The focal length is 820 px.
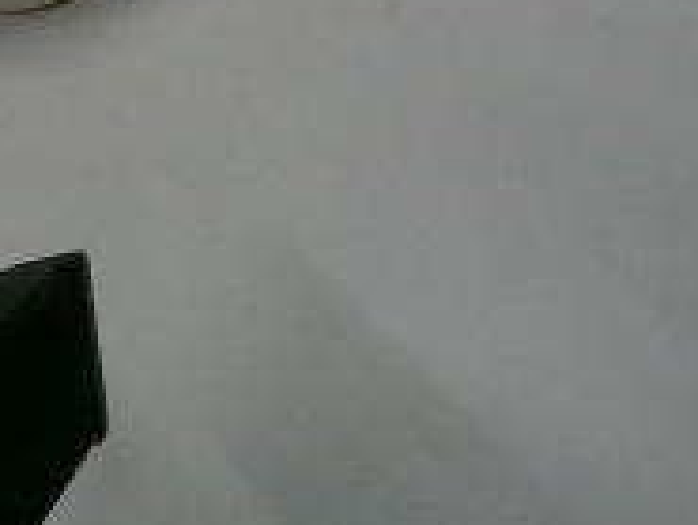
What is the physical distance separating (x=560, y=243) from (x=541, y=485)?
37 mm

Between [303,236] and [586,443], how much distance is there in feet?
0.18

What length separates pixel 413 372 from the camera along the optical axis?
117 mm

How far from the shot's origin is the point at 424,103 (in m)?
0.14

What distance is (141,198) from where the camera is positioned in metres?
0.14

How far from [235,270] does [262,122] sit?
0.098ft

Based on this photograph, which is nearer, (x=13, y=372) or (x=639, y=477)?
(x=13, y=372)

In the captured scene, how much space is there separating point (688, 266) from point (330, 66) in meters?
0.07

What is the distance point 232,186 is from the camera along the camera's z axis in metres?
0.14

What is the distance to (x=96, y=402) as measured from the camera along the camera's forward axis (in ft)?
0.30

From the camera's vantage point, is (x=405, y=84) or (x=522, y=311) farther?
(x=405, y=84)

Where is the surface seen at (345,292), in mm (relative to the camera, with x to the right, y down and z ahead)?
(0, 4, 125)

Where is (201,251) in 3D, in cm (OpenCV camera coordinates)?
(-2.3, -0.2, 13.5)

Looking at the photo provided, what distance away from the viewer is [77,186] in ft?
0.48

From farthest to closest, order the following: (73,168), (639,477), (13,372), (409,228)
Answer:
(73,168) → (409,228) → (639,477) → (13,372)

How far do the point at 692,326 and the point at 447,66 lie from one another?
0.206ft

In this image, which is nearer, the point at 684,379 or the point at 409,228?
the point at 684,379

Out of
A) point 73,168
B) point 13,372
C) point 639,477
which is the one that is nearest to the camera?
point 13,372

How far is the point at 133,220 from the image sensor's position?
0.461ft

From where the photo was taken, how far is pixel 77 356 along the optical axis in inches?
3.46

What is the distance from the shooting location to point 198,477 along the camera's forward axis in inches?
4.54

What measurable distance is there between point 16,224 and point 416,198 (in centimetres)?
6.9

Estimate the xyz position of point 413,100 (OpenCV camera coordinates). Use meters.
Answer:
(0.011, -0.028, 0.142)
